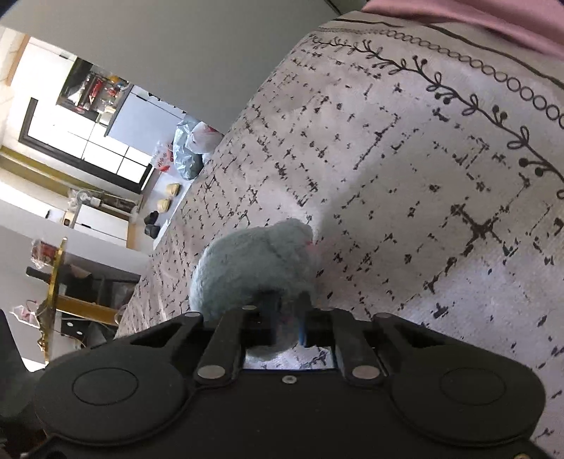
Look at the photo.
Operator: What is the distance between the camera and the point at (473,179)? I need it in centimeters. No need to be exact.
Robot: I'd say 13 cm.
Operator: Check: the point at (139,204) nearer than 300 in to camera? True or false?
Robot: True
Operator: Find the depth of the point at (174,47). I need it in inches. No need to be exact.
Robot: Maybe 36 in.
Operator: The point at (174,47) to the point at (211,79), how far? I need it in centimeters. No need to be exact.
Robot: They're about 26 cm apart.
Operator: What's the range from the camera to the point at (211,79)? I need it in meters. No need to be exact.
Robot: Roughly 1.09 m from the viewpoint.
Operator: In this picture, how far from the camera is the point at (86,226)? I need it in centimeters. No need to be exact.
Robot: 217 cm from the camera.
